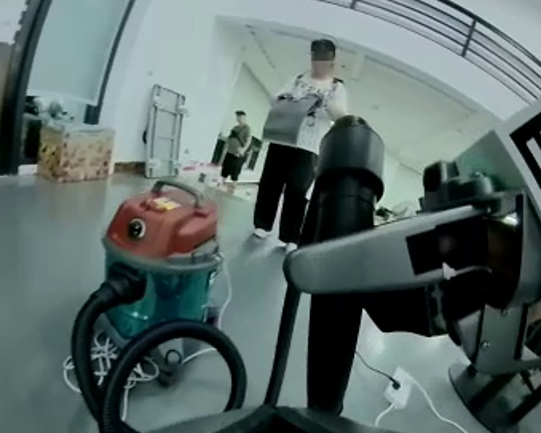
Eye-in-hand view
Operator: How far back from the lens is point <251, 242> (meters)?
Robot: 1.901 meters
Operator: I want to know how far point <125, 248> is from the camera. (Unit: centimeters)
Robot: 47.7 centimeters
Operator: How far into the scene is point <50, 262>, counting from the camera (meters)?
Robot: 0.832 meters
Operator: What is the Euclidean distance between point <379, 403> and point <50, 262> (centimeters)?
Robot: 148.0 centimeters
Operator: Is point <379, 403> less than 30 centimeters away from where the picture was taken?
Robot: No
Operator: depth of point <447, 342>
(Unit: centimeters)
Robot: 133.2 centimeters
